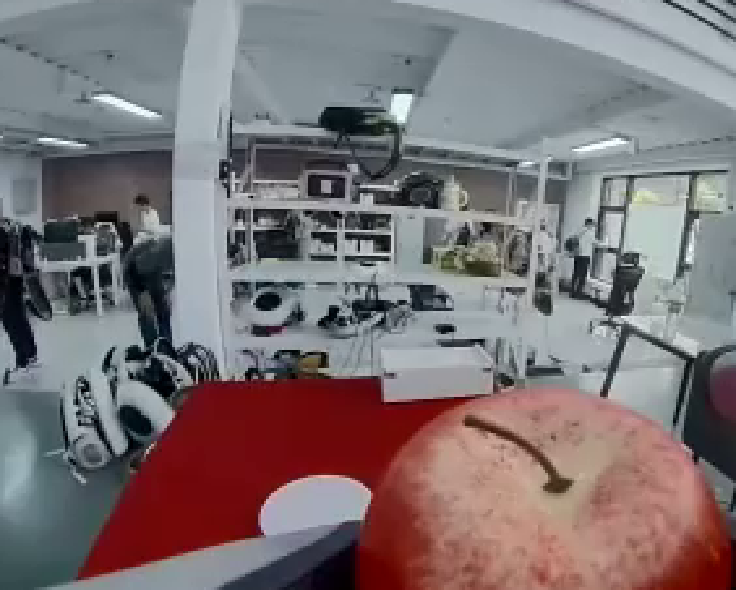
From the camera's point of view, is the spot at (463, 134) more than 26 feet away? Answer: no
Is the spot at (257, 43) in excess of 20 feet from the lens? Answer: no
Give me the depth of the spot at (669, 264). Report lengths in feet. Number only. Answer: 15.1
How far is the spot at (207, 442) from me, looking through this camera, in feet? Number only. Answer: 2.4
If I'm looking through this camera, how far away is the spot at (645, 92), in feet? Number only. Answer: 9.7
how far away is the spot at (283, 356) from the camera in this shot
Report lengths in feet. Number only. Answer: 11.2
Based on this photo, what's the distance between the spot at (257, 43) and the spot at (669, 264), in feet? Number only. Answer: 19.1
